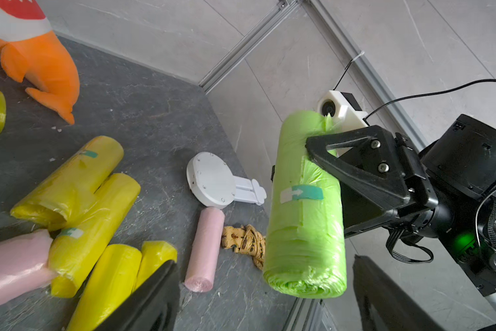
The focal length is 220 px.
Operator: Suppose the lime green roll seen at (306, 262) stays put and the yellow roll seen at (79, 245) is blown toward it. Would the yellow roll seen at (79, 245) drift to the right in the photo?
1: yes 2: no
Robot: 1
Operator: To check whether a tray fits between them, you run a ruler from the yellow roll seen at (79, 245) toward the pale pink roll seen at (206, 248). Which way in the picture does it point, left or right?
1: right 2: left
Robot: 1
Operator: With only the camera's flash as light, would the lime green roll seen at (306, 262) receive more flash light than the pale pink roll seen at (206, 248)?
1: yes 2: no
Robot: 1
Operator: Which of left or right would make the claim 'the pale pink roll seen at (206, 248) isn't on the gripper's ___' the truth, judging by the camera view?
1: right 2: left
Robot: 1
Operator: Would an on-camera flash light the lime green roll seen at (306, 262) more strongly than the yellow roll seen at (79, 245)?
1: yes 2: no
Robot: 1
